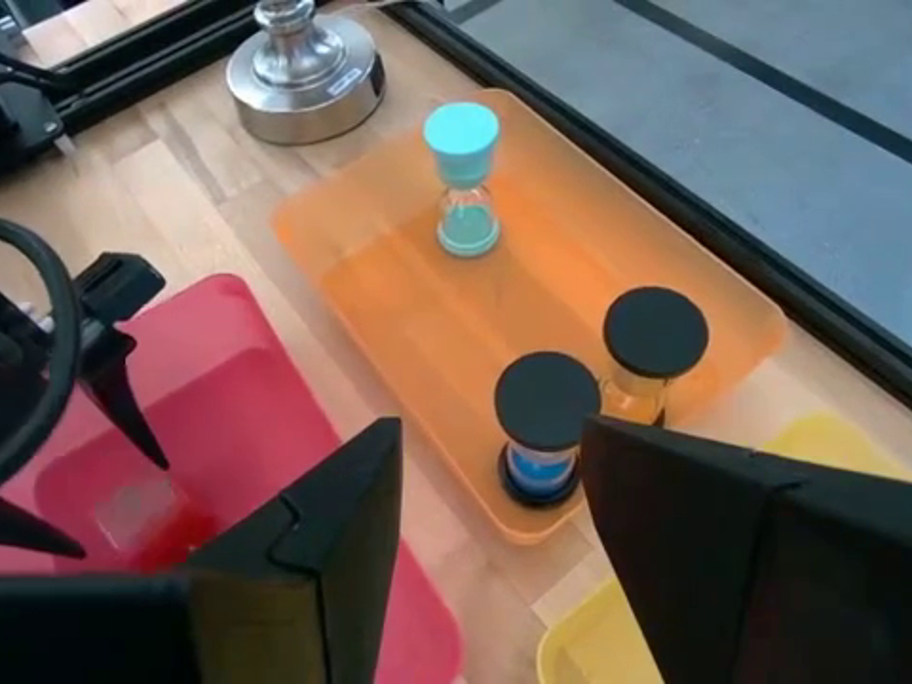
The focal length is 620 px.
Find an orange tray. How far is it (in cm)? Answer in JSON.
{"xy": [407, 285], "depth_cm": 42.9}
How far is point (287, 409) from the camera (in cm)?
38.9
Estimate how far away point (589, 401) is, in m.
0.267
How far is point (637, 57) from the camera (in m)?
1.741
